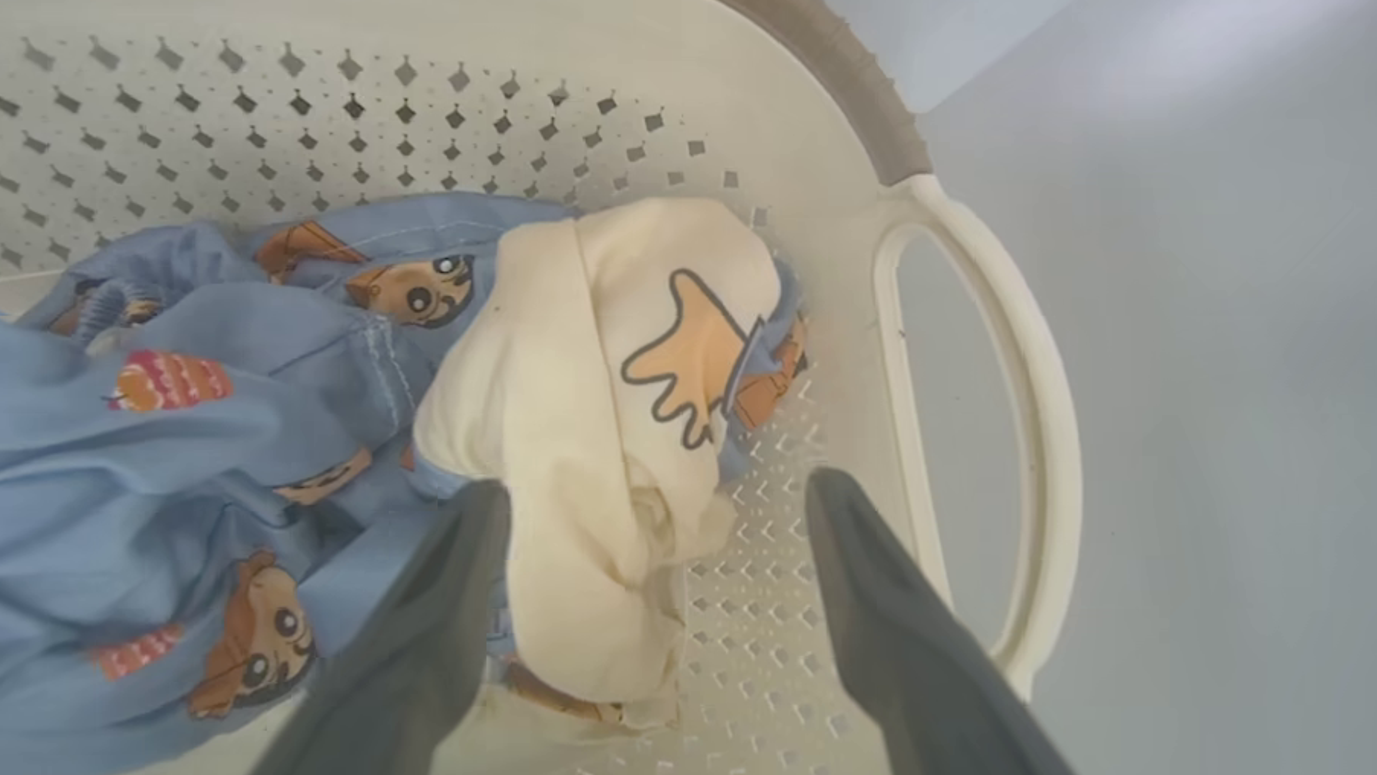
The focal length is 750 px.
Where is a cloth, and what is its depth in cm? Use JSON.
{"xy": [583, 394], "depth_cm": 15.6}
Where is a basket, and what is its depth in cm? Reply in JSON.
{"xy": [34, 69], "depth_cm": 15.3}
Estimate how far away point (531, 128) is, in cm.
20.1
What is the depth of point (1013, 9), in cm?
25.3
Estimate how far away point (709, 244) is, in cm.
15.9
